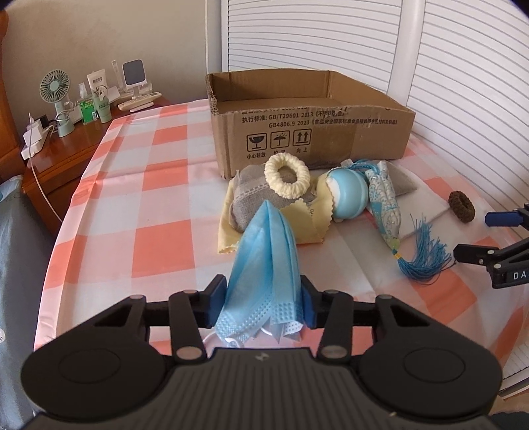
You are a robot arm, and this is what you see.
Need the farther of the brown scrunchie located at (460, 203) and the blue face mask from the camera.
The brown scrunchie is further away.
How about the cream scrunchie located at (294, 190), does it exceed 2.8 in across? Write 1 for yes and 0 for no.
0
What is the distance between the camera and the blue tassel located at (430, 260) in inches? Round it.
The camera is 8 in from the blue tassel located at (430, 260).
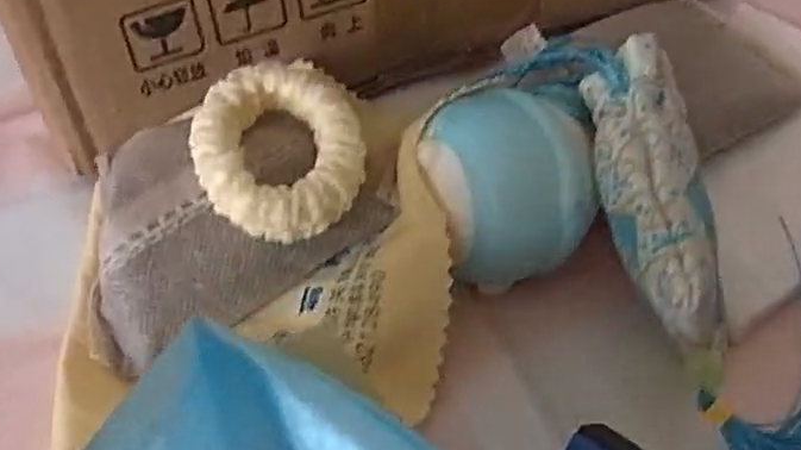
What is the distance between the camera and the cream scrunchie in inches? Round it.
The camera is 8 in from the cream scrunchie.
